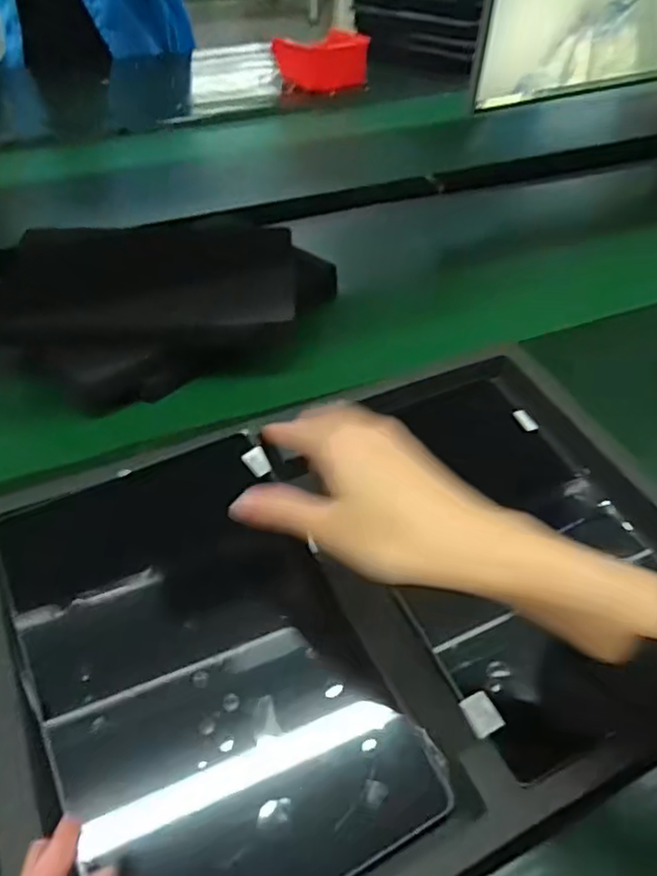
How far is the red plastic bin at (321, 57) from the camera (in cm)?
114.1
